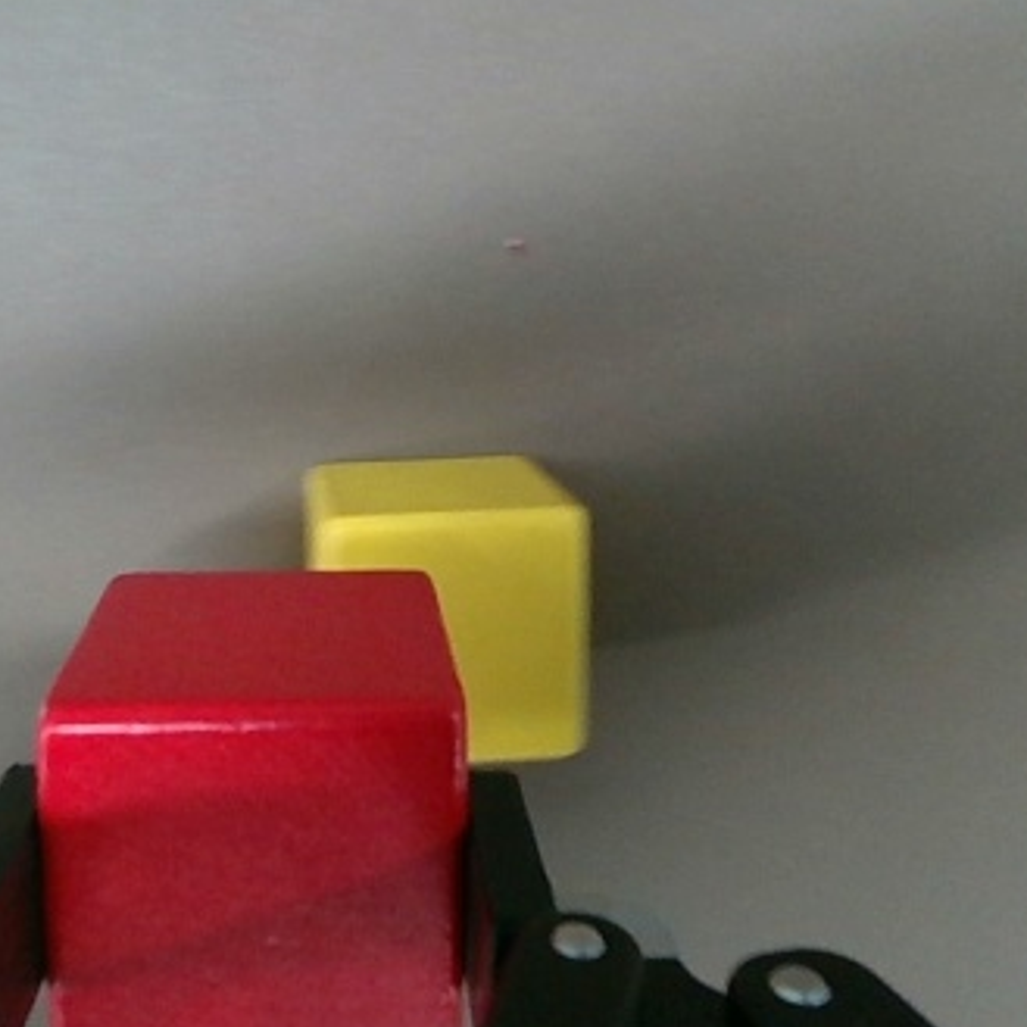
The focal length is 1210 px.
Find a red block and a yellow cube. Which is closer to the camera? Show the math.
Red block: at (251, 735), depth ~ 13.9 cm
Yellow cube: at (494, 532), depth ~ 21.9 cm
Depths: 13.9 < 21.9
Answer: red block
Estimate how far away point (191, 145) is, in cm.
24.8
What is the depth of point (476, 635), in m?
0.221
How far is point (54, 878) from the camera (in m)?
0.142
